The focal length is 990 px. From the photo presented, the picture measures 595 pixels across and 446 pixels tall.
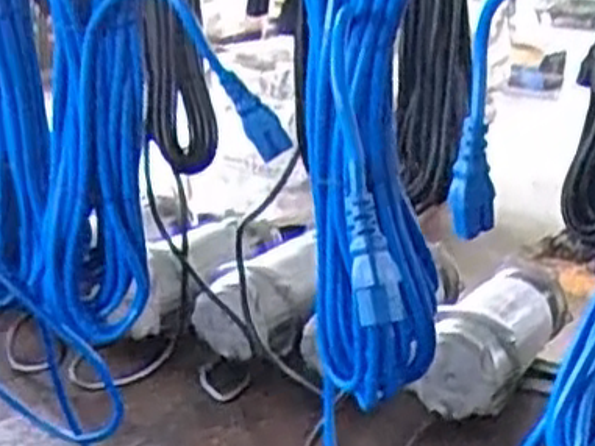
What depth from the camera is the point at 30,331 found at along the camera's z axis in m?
1.272

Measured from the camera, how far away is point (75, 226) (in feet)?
2.593

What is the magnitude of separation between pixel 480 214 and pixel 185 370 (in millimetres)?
915

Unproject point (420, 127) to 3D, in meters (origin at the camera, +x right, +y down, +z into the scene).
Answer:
(0.118, -0.092, 0.942)

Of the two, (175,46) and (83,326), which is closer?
(83,326)

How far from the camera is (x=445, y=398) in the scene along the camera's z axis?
1.212 m

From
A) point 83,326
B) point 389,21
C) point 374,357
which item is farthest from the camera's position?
point 83,326

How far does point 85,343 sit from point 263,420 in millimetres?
450

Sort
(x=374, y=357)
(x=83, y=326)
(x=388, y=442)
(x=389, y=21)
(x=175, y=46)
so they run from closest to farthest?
(x=389, y=21), (x=374, y=357), (x=83, y=326), (x=175, y=46), (x=388, y=442)

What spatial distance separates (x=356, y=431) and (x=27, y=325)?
437 mm

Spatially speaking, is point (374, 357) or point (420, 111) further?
point (420, 111)

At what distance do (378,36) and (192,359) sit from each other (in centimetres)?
91.0

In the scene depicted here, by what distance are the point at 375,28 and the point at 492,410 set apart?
28.84 inches

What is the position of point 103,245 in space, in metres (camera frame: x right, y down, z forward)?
(-0.152, 0.018, 0.788)

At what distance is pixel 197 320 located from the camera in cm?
135.1

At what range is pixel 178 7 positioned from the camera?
33.00 inches

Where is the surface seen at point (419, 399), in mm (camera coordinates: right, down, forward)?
(152, 222, 1222)

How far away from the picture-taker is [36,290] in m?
0.813

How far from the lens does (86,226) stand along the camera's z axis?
0.785 metres

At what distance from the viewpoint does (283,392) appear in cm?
122.1

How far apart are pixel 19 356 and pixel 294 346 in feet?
1.188

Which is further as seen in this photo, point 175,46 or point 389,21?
point 175,46

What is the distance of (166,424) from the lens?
126.7 cm
